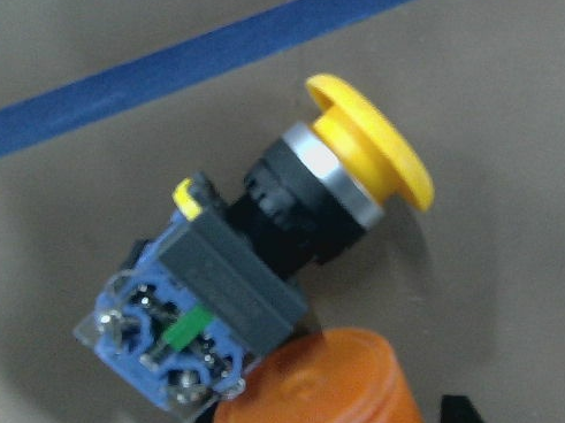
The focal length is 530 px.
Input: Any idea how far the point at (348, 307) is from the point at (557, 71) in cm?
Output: Measured in 3D, the distance from the point at (348, 307) to the point at (557, 71) is 8.9 cm.
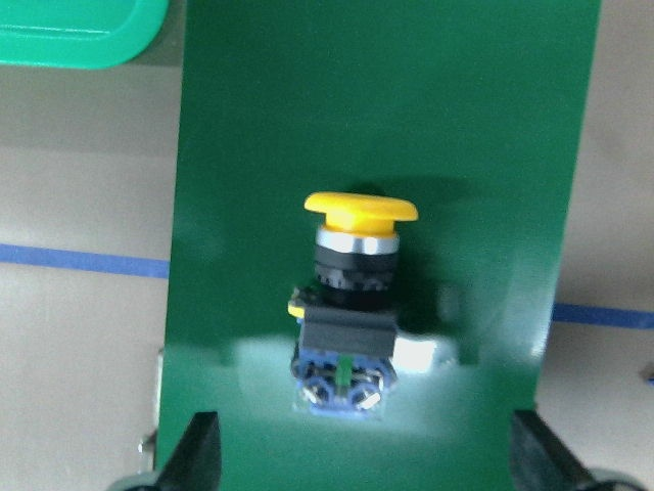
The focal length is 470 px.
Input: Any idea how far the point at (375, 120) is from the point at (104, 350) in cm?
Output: Measured in 3D, the distance from the point at (375, 120) to the point at (104, 350) is 19.8 cm.
